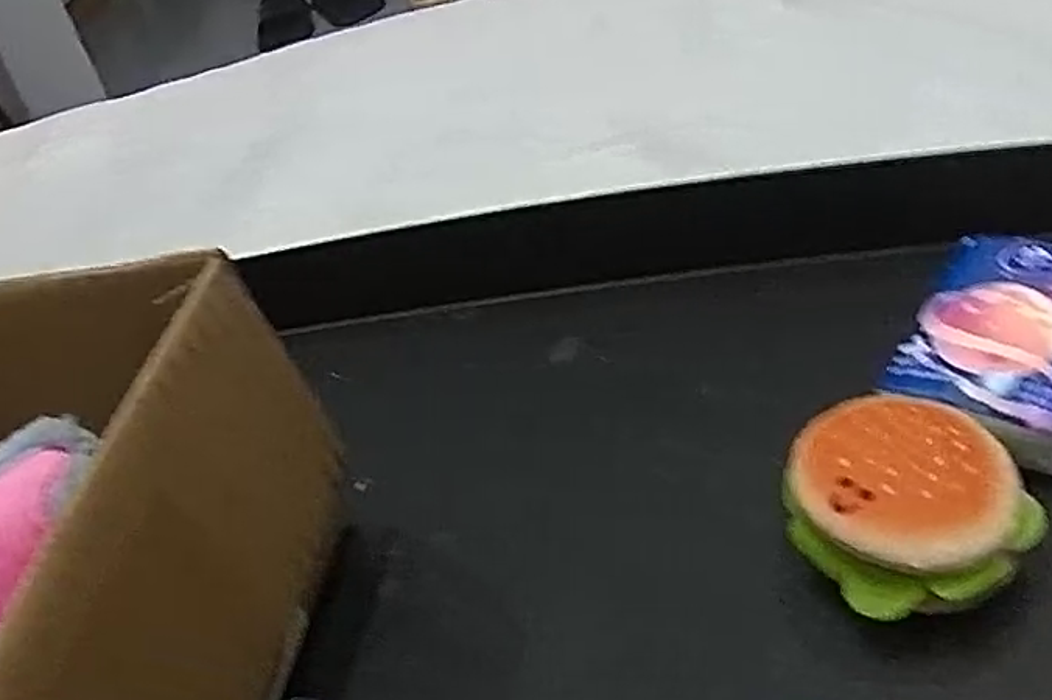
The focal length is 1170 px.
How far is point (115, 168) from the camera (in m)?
0.59
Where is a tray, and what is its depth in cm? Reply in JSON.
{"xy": [579, 657], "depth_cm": 25.7}
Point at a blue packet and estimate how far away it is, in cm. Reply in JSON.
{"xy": [1021, 321], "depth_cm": 26.5}
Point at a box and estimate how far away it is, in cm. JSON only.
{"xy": [148, 637], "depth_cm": 20.7}
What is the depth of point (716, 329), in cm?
32.5
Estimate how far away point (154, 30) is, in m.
2.27
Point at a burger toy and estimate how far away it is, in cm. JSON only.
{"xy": [909, 503], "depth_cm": 22.9}
